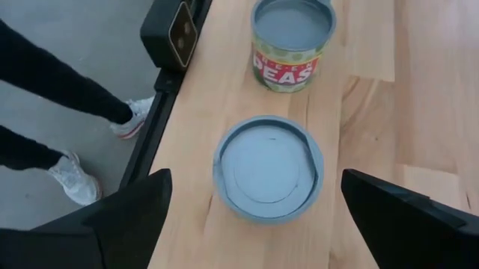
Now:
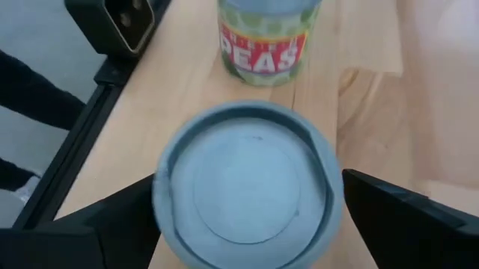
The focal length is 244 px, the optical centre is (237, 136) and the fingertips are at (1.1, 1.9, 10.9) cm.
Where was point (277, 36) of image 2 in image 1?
[298, 61]
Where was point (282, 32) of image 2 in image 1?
[302, 59]
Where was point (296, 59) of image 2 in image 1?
[310, 73]
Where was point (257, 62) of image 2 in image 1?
[281, 77]
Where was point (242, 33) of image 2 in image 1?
[272, 59]
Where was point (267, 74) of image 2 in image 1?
[289, 84]
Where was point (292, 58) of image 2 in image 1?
[308, 73]
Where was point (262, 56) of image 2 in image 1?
[286, 74]
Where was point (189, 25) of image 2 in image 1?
[224, 39]
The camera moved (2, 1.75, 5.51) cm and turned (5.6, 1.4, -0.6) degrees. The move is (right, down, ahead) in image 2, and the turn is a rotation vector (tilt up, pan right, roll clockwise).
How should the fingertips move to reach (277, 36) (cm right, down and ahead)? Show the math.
Same point in image 1: (298, 61)
Lens distortion: small
Corrected for the turn = (298, 61) rotated by (-5.6, -1.4, 0.6) degrees = (291, 87)
Parallax in y = 87 - 36 = 51 px
Pixels from centre = 87 - 136 = -49 px
Depth = (focal length × move down - pixels from centre × move ahead) / parallax = (244 × 1.75 - (-49) × 5.51) / 51 = (427 - (-269.99)) / 51 = 696.99 / 51 = 13.7 cm
Right of the camera = (x - centre x) × depth / focal length = (277 - 237) × 13.7 / 244 = 2.2 cm
Down from the camera = (y - centre y) × depth / focal length = (36 - 136) × 13.7 / 244 = -5.6 cm
From the fingertips = (right, down, depth) - fingertips = (2.2, -5.6, 13.7) - (1.1, 1.9, 10.9) = (1.1, -7.5, 2.8) cm
Between the fingers? no
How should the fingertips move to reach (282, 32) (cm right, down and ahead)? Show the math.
Same point in image 1: (302, 59)
Lens distortion: small
Corrected for the turn = (302, 59) rotated by (-5.6, -1.4, 0.6) degrees = (295, 86)
Parallax in y = 86 - 32 = 54 px
Pixels from centre = 86 - 136 = -50 px
Depth = (focal length × move down - pixels from centre × move ahead) / parallax = (244 × 1.75 - (-50) × 5.51) / 54 = (427 - (-275.5)) / 54 = 702.5 / 54 = 13.0 cm
Right of the camera = (x - centre x) × depth / focal length = (282 - 237) × 13.0 / 244 = 2.4 cm
Down from the camera = (y - centre y) × depth / focal length = (32 - 136) × 13.0 / 244 = -5.5 cm
From the fingertips = (right, down, depth) - fingertips = (2.4, -5.5, 13.0) - (1.1, 1.9, 10.9) = (1.3, -7.4, 2.1) cm
Between the fingers? no
